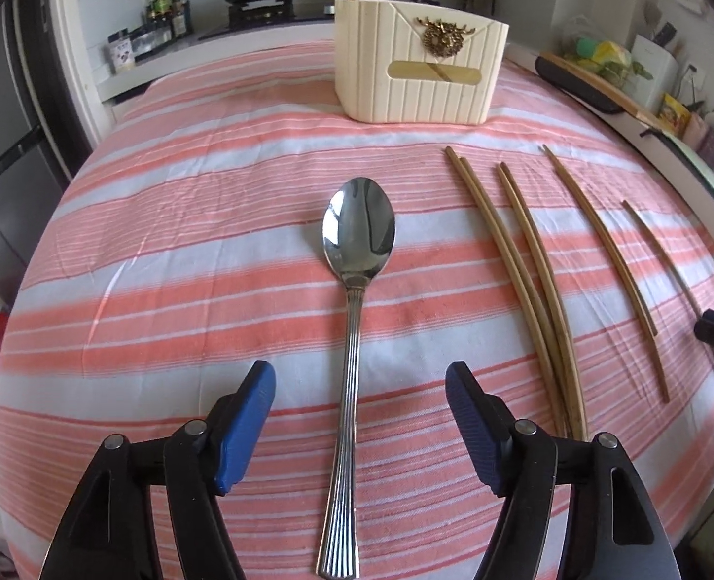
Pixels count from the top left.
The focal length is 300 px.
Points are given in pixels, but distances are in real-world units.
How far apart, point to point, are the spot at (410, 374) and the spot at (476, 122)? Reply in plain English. The 3D distance between the spot at (410, 374) and the spot at (476, 122) comes to 0.284 metres.
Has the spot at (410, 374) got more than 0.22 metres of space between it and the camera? No.
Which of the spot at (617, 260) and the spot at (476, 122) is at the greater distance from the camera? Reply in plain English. Of the spot at (617, 260) and the spot at (476, 122), the camera is farther from the spot at (476, 122).
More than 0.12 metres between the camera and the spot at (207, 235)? Yes.
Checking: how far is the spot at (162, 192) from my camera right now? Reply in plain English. Looking through the camera, the spot at (162, 192) is about 0.203 metres away.
